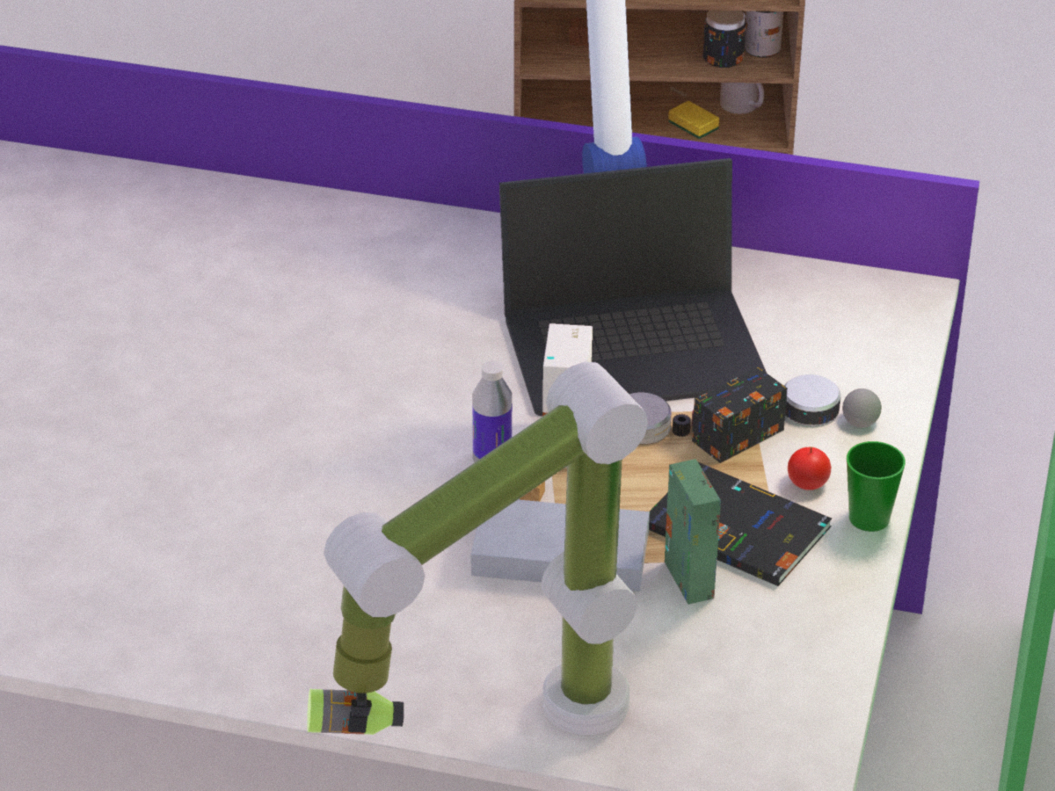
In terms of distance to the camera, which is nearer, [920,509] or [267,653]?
[267,653]

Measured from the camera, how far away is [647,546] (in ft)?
12.181

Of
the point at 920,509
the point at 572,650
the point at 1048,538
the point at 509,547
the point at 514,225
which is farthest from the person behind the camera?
the point at 920,509

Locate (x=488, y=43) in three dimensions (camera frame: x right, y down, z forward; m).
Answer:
(-0.088, -0.795, 6.110)

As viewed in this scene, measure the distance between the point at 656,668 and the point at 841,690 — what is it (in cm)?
24.1

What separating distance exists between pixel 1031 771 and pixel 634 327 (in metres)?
1.000

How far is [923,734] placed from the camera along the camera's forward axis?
4.419 metres

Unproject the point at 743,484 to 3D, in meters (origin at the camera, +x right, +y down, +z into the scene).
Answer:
(0.303, 0.125, 3.793)

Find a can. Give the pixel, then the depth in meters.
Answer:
(812,400), 3.911 meters

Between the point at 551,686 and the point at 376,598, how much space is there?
436 millimetres

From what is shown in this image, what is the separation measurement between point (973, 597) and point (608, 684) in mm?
1421

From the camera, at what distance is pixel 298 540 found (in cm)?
371.9

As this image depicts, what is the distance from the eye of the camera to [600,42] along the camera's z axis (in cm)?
400.7

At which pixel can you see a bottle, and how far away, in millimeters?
(491,410), 3772 millimeters

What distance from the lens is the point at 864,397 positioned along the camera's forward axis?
3.884m

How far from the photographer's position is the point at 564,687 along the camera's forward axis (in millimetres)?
3427

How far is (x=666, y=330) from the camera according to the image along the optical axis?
407.7 cm

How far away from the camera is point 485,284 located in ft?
13.740
